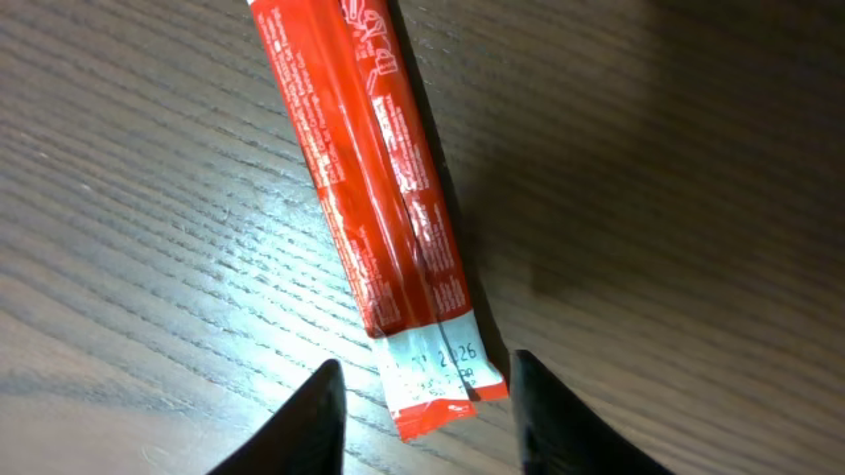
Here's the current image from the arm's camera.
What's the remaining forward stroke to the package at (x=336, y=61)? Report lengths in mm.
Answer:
28 millimetres
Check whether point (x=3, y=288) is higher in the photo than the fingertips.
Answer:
Yes
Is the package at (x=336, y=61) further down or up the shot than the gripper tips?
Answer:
Up
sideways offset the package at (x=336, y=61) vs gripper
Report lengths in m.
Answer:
Left 0.018 metres
